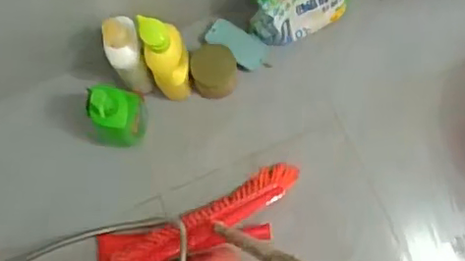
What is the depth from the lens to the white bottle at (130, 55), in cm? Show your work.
Edges: (116, 16), (140, 94)
Real size across the view ≈ 15.8 cm
Size in pixels = sqrt((140 - 116)^2 + (94 - 16)^2) = 82 px
Focal length ≈ 580 px
Distance = focal length * real size / size in pixels = 580 * 15.8 / 82 = 111.8 cm
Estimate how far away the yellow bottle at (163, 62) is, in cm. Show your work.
Edges: (156, 18), (176, 100)
Real size across the view ≈ 16.2 cm
Size in pixels = sqrt((176 - 156)^2 + (100 - 18)^2) = 84 px
Distance = focal length * real size / size in pixels = 580 * 16.2 / 84 = 111.9 cm
